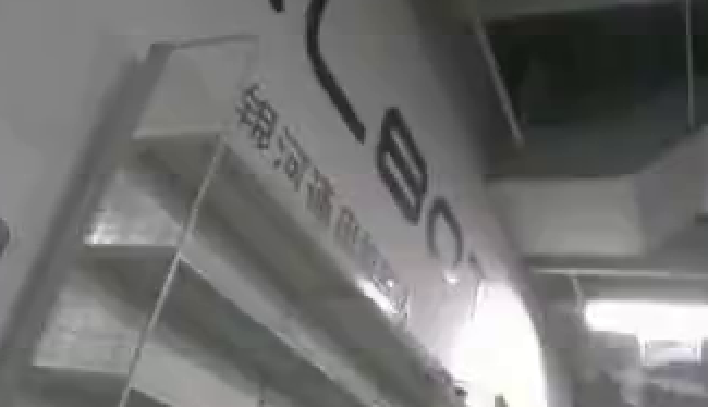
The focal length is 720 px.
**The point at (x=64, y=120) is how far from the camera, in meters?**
Roughly 1.993 meters from the viewpoint.

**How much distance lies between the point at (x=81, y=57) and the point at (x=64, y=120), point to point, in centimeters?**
About 19.1 centimeters apart.

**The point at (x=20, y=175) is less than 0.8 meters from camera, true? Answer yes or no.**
no

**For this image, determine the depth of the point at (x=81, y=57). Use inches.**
Close to 81.0 inches.

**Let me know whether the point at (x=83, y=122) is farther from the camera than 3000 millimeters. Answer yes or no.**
no

